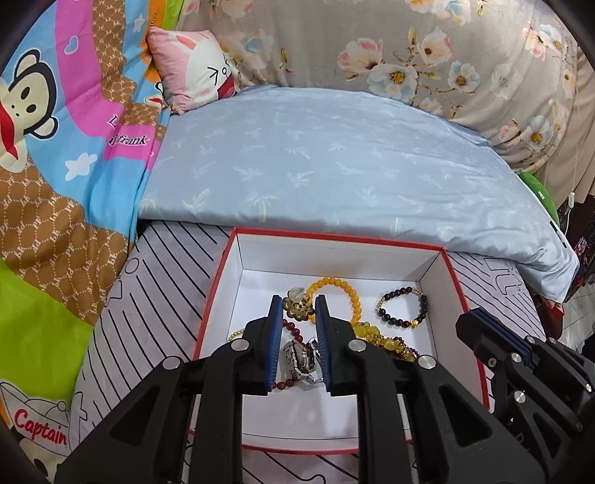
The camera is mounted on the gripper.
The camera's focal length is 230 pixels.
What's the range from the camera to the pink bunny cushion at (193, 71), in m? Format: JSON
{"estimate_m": 0.519}
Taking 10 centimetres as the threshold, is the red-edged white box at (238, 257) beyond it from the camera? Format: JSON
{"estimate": true}
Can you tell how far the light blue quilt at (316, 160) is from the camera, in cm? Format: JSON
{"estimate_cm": 37.8}
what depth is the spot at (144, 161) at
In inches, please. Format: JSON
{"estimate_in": 12.3}
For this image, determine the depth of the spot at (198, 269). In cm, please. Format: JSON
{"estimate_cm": 24.9}
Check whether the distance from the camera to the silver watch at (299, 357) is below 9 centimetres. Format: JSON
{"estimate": false}
